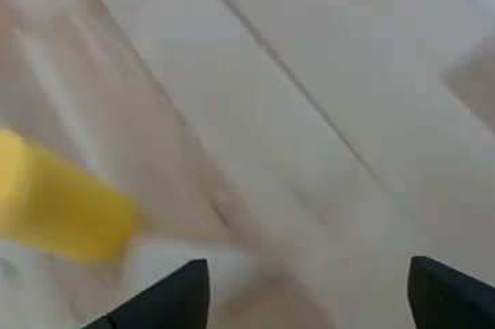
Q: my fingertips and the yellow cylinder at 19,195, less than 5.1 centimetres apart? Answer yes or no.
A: no
